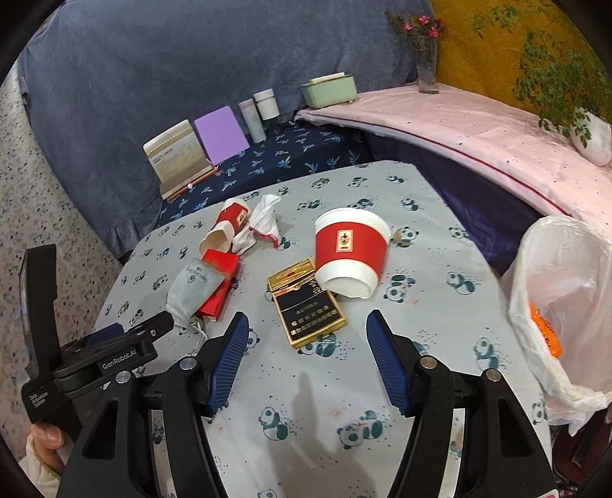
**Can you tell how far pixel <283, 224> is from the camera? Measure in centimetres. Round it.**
It's about 35 centimetres away.

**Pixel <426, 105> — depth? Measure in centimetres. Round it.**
Pixel <426, 105> sits about 59 centimetres away.

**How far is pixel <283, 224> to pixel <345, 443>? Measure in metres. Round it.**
roughly 0.29 metres

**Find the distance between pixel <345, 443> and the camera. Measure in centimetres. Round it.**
Estimated at 14 centimetres.

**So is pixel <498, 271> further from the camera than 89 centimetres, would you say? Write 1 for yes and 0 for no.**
0

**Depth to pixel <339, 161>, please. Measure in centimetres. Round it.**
Its depth is about 72 centimetres.

